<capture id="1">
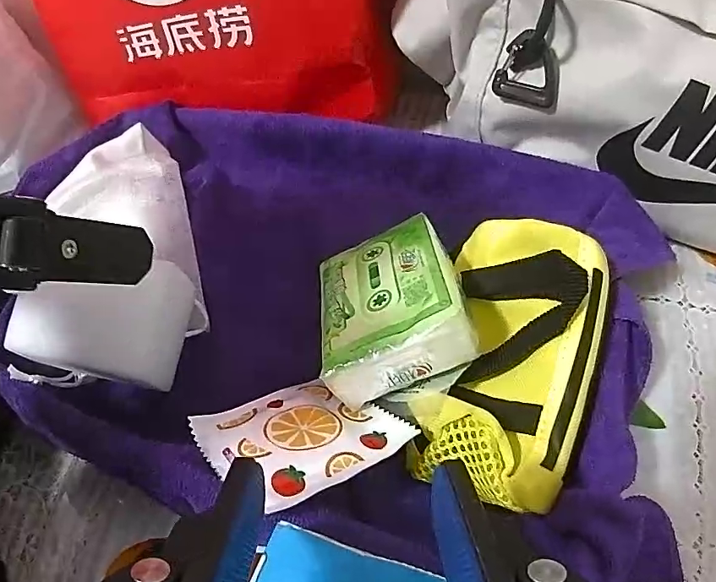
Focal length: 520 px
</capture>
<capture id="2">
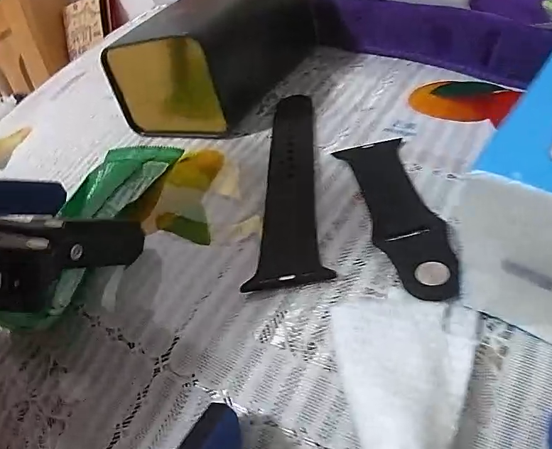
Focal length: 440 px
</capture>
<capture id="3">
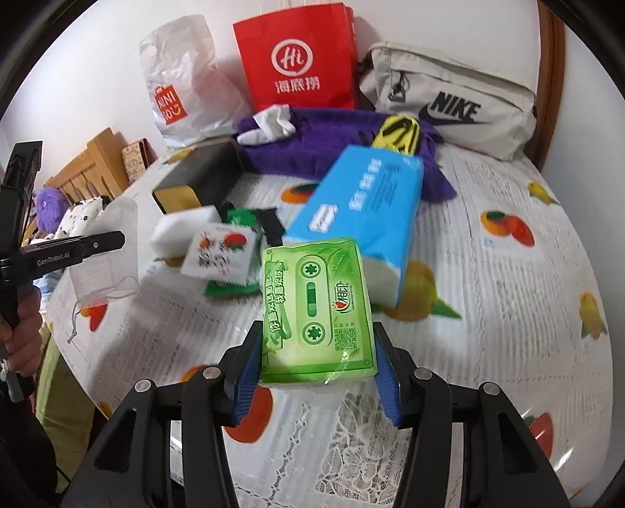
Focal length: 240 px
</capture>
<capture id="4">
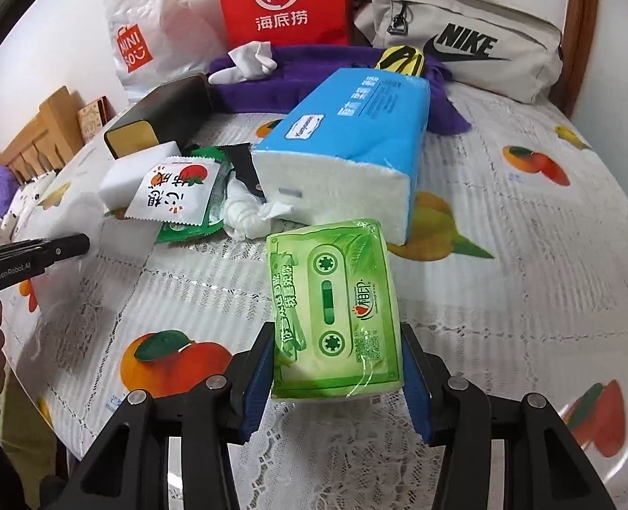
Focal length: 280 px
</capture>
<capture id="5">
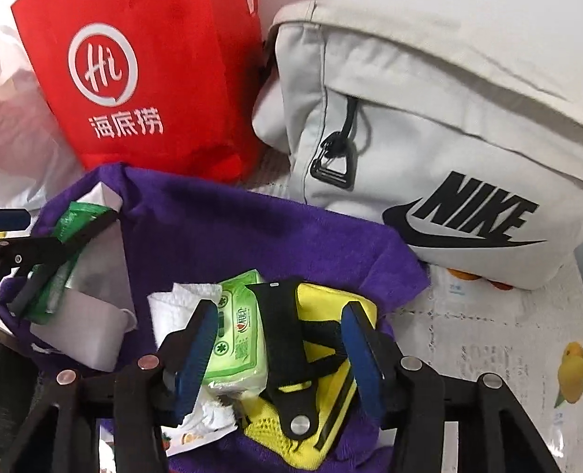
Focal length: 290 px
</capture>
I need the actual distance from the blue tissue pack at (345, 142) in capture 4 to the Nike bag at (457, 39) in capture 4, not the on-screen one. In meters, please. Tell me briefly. About 0.360 metres.
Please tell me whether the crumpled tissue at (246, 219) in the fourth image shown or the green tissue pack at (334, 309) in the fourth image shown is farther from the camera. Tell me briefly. The crumpled tissue, I'd say.
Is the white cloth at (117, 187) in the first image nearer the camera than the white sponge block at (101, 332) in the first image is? nope
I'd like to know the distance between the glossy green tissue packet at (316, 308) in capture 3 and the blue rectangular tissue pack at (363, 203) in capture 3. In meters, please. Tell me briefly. About 0.100 metres.
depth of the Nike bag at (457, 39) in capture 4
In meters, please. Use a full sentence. The camera is 0.278 metres from the Nike bag at (457, 39) in capture 4.
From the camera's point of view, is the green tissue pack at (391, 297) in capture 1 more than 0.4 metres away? nope
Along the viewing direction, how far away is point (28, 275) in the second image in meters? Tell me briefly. Maybe 0.117 metres.
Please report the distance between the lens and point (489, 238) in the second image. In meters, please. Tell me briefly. Around 0.101 metres.
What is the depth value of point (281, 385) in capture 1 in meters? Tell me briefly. Maybe 0.216 metres.
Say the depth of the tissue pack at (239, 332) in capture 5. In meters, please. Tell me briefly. About 0.154 metres from the camera.
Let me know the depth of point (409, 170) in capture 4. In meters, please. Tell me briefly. Looks like 0.123 metres.
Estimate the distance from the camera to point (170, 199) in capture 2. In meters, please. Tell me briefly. I'd say 0.207 metres.
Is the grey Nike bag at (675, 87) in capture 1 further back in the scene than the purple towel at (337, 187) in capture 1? nope
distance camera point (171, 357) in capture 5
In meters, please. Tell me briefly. 0.077 metres from the camera.
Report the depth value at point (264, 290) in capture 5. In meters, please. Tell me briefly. Depth: 0.172 metres.
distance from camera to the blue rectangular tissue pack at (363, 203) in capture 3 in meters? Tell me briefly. It's 0.177 metres away.
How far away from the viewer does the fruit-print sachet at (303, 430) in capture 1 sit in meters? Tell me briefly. Somewhere near 0.179 metres.
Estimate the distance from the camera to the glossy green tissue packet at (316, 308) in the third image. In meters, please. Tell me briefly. Roughly 0.112 metres from the viewpoint.
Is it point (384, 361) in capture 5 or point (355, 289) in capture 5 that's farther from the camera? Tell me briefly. Point (355, 289) in capture 5 is the farther one.
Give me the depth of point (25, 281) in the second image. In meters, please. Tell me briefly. Somewhere near 0.118 metres.
